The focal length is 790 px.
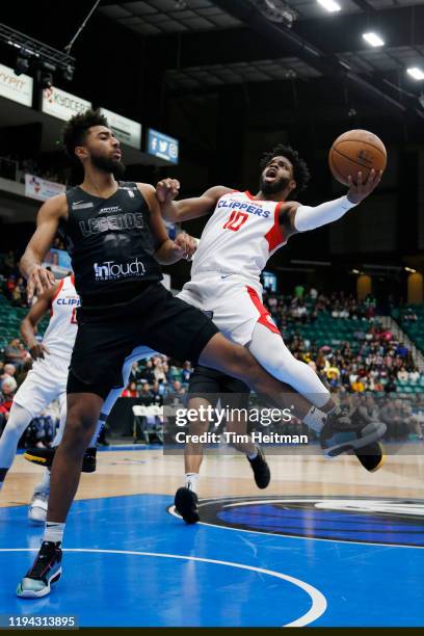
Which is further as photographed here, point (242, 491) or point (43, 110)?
point (43, 110)

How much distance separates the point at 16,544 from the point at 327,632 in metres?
2.56

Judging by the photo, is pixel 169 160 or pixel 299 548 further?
pixel 169 160

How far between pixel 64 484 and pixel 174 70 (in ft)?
82.8

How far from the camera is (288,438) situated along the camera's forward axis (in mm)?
17328

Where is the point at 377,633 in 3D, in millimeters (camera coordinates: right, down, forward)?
(611, 1162, 2916)

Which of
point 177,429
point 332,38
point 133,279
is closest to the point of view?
point 133,279

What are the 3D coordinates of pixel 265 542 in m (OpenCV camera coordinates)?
(0.34, 1.42, 5.01)

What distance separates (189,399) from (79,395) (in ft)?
7.72

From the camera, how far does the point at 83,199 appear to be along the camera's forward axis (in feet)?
13.3

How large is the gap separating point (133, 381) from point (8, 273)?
6.11 metres

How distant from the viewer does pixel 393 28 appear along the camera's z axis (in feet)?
66.4

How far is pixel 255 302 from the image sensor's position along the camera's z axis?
473 cm

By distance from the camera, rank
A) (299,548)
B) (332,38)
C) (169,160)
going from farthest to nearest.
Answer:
(169,160)
(332,38)
(299,548)

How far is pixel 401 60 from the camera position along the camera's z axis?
2520cm

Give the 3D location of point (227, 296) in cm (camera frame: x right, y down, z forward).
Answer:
(9, -13, 474)

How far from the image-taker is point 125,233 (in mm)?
3988

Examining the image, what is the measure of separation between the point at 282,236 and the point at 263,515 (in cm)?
237

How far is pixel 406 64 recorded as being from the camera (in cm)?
2538

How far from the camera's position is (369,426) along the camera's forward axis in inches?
163

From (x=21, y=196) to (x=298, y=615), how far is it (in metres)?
20.8

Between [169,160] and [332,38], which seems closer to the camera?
[332,38]

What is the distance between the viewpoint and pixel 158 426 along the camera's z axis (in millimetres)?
17016
